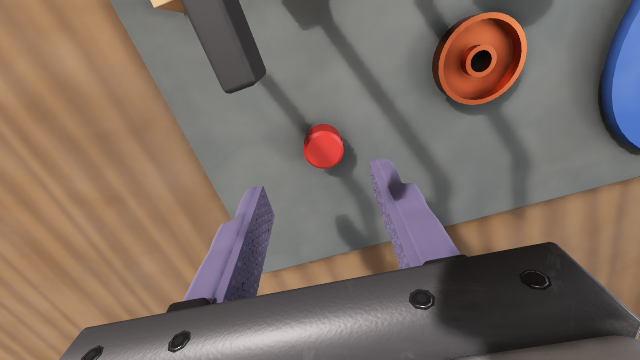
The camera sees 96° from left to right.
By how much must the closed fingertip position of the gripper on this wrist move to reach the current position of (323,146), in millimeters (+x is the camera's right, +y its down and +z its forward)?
(3, -28, 47)

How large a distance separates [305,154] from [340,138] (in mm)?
27

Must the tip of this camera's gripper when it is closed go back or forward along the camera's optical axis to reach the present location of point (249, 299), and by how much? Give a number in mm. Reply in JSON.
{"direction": "back", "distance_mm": 86}

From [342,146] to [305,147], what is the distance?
0.03m

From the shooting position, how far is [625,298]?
1.005 feet

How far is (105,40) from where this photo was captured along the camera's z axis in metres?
0.20

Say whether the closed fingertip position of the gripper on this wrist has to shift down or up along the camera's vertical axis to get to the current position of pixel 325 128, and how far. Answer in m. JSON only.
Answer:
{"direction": "up", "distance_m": 0.041}

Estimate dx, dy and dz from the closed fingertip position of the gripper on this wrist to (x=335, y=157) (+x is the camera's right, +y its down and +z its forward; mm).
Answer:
(11, -21, 51)

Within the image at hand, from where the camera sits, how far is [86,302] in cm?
30.8

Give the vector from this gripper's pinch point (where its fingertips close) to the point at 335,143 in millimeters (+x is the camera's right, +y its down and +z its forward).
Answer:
(11, -30, 46)

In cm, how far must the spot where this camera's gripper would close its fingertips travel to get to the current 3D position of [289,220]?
10.6

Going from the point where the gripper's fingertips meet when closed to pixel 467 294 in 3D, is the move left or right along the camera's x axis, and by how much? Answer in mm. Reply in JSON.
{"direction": "right", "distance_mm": 28}

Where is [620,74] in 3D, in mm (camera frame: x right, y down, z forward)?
(191, -67, 185)

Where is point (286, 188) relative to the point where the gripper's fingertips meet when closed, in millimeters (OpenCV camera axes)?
(-27, 2, 84)

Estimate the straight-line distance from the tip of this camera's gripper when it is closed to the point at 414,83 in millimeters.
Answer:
108

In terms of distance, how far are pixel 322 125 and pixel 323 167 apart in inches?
1.19

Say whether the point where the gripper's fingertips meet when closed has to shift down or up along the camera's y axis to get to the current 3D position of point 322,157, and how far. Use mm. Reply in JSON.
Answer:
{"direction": "up", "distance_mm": 21}

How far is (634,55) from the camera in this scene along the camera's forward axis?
17.9 cm

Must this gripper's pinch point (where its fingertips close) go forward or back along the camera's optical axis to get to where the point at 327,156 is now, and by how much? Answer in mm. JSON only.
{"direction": "forward", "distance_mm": 50}

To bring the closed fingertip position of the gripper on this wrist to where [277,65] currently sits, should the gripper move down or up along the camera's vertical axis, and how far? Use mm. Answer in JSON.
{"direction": "up", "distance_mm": 82}
